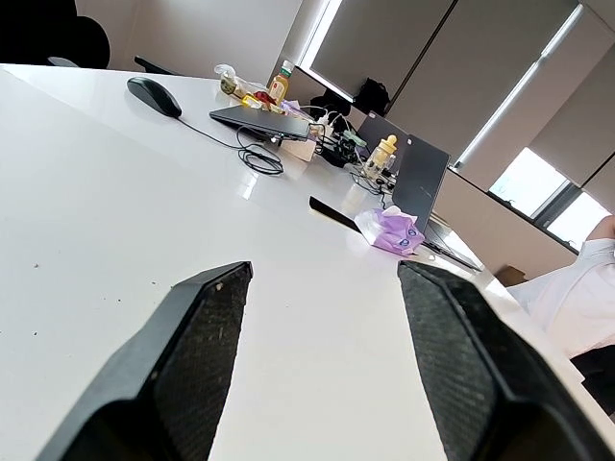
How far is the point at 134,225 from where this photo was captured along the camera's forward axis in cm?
27.7

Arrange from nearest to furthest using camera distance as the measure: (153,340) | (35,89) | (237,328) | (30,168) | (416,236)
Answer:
(153,340) → (237,328) → (30,168) → (35,89) → (416,236)

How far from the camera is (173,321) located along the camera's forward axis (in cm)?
6.3

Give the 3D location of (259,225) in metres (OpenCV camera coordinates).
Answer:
(-0.081, -0.035, 0.408)

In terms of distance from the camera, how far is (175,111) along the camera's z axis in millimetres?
567

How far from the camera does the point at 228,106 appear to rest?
2.882 ft

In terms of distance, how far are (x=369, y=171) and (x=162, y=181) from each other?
3.110ft

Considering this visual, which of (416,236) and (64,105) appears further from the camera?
(416,236)

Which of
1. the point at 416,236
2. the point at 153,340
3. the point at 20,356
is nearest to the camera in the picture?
the point at 153,340

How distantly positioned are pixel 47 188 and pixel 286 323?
0.244 metres

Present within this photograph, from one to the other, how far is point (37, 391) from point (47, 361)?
0.057ft

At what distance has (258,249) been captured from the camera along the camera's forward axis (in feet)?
1.178

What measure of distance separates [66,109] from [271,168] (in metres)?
0.344

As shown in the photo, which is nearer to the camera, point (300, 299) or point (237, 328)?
point (237, 328)

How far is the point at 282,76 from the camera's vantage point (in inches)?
43.27

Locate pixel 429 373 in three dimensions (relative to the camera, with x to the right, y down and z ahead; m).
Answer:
(0.029, 0.032, 0.077)

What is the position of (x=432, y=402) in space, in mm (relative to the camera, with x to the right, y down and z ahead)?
(29, 39, 74)

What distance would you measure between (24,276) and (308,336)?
0.218 meters

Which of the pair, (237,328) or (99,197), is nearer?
(237,328)

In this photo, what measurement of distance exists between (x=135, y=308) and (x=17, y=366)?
70mm

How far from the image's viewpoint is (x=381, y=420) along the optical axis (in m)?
0.253

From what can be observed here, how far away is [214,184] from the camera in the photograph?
1.420 feet

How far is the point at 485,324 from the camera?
0.199ft
